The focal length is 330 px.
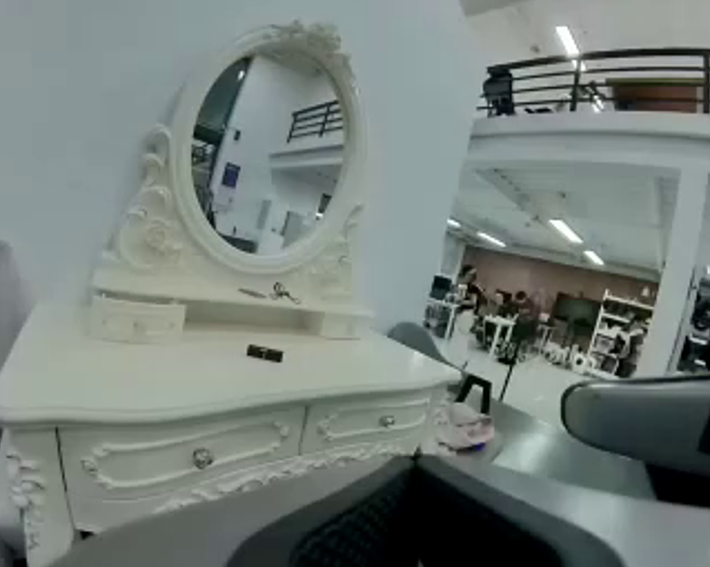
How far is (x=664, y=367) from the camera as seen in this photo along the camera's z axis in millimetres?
1789

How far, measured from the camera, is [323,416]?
64.3 cm

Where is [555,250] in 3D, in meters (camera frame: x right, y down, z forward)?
(3.168, -0.562, 4.733)

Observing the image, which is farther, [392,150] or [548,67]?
[548,67]

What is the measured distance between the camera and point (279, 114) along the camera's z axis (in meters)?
0.880

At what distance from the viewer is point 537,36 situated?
10.419 ft

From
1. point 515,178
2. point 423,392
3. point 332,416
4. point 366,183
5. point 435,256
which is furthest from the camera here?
point 515,178

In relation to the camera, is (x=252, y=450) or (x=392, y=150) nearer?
(x=252, y=450)

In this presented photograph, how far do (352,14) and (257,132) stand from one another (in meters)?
0.488

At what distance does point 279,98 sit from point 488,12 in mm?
4135

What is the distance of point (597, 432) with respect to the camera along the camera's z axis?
0.303 feet

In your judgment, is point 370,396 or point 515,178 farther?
point 515,178

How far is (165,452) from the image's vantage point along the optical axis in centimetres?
43.1

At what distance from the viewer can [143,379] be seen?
0.472m

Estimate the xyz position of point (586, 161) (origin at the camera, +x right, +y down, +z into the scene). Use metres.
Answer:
(2.138, -1.196, 2.602)

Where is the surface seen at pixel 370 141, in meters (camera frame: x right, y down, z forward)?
(0.041, -0.461, 1.045)

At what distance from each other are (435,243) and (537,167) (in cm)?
276.7

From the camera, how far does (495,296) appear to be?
16.528ft

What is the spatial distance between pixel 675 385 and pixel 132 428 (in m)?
0.529

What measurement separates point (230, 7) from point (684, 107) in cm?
350.8

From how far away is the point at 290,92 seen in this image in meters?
0.879

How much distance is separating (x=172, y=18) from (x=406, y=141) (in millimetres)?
805

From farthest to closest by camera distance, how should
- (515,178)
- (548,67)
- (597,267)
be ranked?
(597,267) > (515,178) > (548,67)
